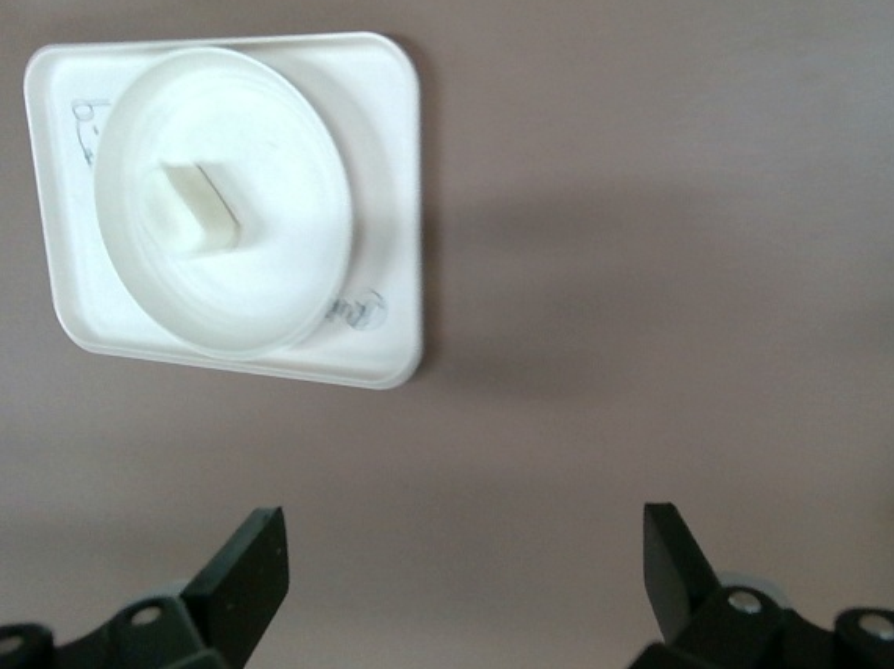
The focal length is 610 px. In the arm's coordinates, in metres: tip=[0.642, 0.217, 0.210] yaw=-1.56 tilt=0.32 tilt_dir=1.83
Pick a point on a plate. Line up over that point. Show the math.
Plate: pixel (284, 278)
Where the gripper would land: (591, 331)
Offset right in the image ≈ -0.203 m
Offset up in the image ≈ 0.026 m
Image right, in the arm's axes = (cos(yaw), sin(yaw)) = (cos(-1.56), sin(-1.56)) = (0.011, -1.000)
Image up, in the arm's axes = (-sin(yaw), cos(yaw)) = (1.000, 0.011)
Move = offset right · image right + offset up · image up = -0.203 · (0.011, -1.000) + 0.026 · (1.000, 0.011) = (0.024, 0.203) m
Goal = tip + move = (0.642, 0.217) + (0.024, 0.203) = (0.666, 0.420) m
Distance to move = √(0.024² + 0.203²) = 0.204 m
Lined up to begin with (within 0.02 m)? 0.204 ≥ 0.02, so no
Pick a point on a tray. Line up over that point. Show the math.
Tray: pixel (394, 152)
Where the gripper would land: (591, 331)
Offset right in the image ≈ -0.119 m
Offset up in the image ≈ 0.105 m
Image right, in the arm's axes = (cos(yaw), sin(yaw)) = (cos(-1.56), sin(-1.56)) = (0.011, -1.000)
Image up, in the arm's axes = (-sin(yaw), cos(yaw)) = (1.000, 0.011)
Move = offset right · image right + offset up · image up = -0.119 · (0.011, -1.000) + 0.105 · (1.000, 0.011) = (0.104, 0.120) m
Goal = tip + move = (0.642, 0.217) + (0.104, 0.120) = (0.746, 0.337) m
Distance to move = √(0.104² + 0.120²) = 0.159 m
Lined up to begin with (within 0.02 m)? 0.159 ≥ 0.02, so no
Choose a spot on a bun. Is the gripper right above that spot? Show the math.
Bun: pixel (201, 206)
Where the gripper would land: (591, 331)
Offset right in the image ≈ -0.260 m
Offset up in the image ≈ 0.074 m
Image right, in the arm's axes = (cos(yaw), sin(yaw)) = (cos(-1.56), sin(-1.56)) = (0.011, -1.000)
Image up, in the arm's axes = (-sin(yaw), cos(yaw)) = (1.000, 0.011)
Move = offset right · image right + offset up · image up = -0.260 · (0.011, -1.000) + 0.074 · (1.000, 0.011) = (0.071, 0.261) m
Goal = tip + move = (0.642, 0.217) + (0.071, 0.261) = (0.713, 0.478) m
Distance to move = √(0.071² + 0.261²) = 0.270 m
Lined up (within 0.02 m)? 0.270 ≥ 0.02, so no
